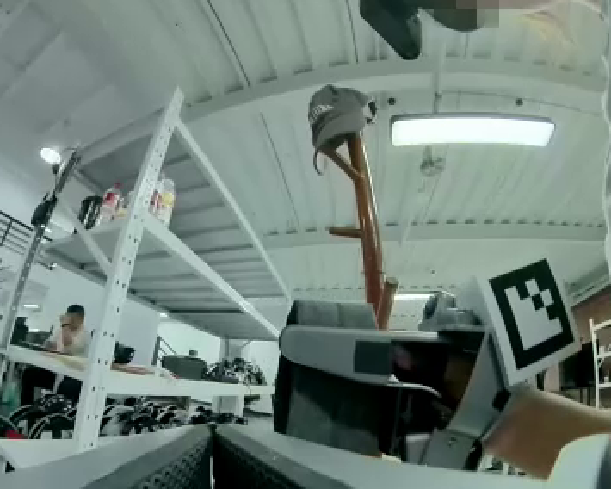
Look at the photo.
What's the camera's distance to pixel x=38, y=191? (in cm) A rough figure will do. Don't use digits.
Three hundred thirty-two centimetres
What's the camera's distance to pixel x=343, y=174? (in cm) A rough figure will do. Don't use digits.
Two hundred fifty-six centimetres
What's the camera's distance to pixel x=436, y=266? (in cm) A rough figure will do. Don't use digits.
Three hundred eighty-nine centimetres
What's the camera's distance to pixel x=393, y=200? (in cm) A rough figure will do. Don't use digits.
Two hundred eighty-eight centimetres
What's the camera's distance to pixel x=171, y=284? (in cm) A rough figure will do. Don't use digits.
One hundred three centimetres
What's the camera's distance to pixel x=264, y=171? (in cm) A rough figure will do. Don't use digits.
Two hundred forty-six centimetres
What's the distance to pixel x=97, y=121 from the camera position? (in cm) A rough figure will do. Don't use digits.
Two hundred ninety-one centimetres
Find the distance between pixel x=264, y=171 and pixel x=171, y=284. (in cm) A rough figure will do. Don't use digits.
One hundred sixty-eight centimetres
